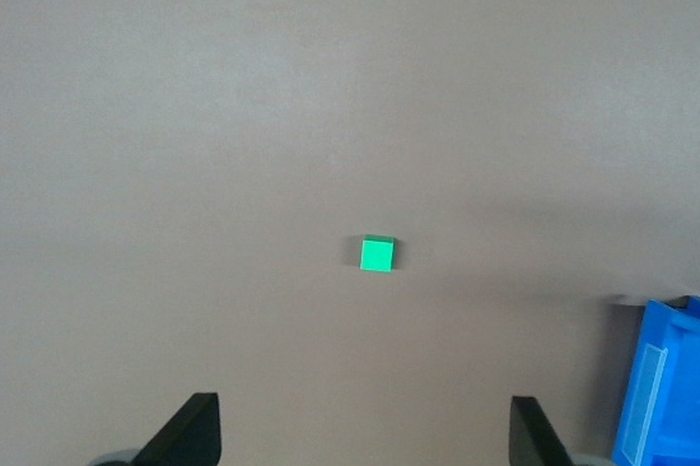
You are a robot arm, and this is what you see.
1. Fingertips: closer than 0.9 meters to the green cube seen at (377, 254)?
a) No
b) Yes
b
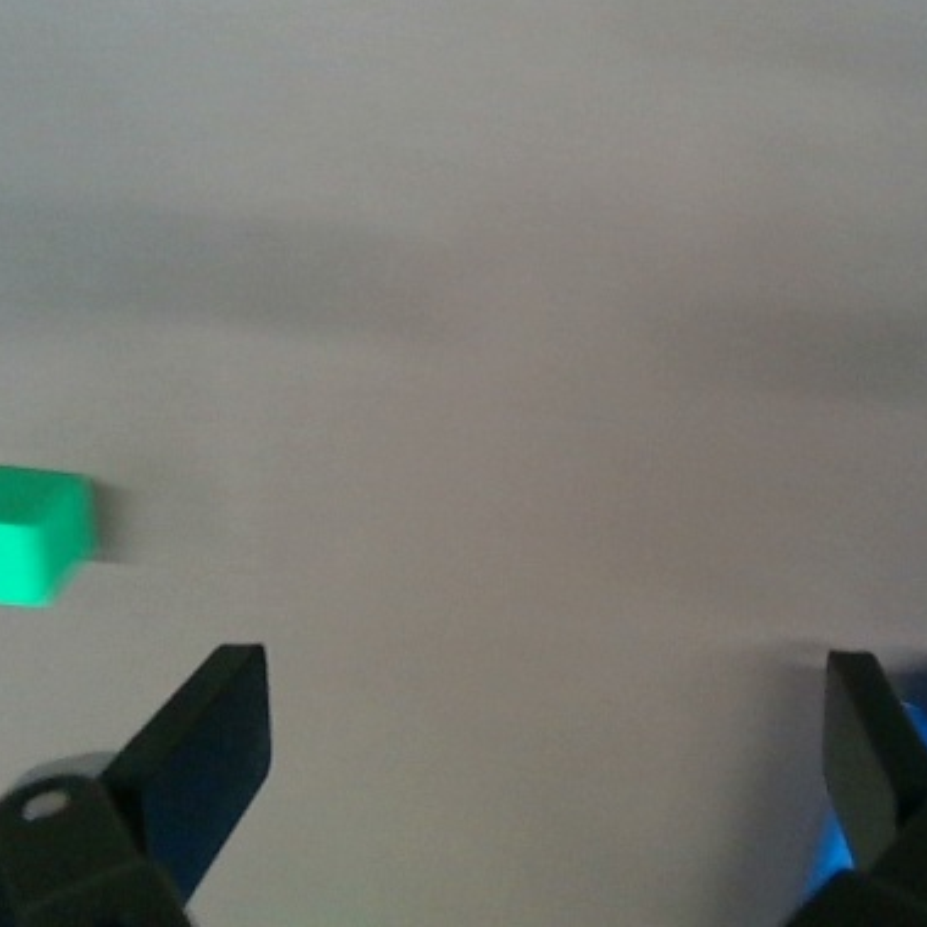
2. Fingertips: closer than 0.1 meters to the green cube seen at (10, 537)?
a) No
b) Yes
a
